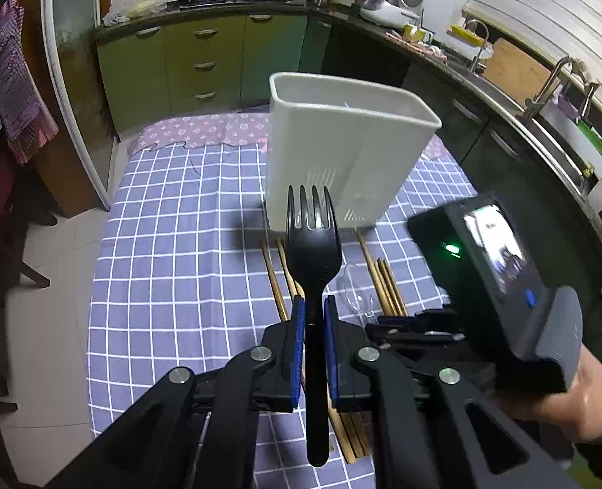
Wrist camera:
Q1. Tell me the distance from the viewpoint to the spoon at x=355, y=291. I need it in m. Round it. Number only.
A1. 0.27

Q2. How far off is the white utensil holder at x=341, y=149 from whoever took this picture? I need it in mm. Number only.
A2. 198

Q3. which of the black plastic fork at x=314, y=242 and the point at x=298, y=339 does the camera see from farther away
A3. black plastic fork at x=314, y=242

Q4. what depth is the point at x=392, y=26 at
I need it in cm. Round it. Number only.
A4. 100

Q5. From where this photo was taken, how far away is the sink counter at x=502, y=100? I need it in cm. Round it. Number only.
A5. 69

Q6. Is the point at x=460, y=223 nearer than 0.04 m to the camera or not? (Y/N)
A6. N

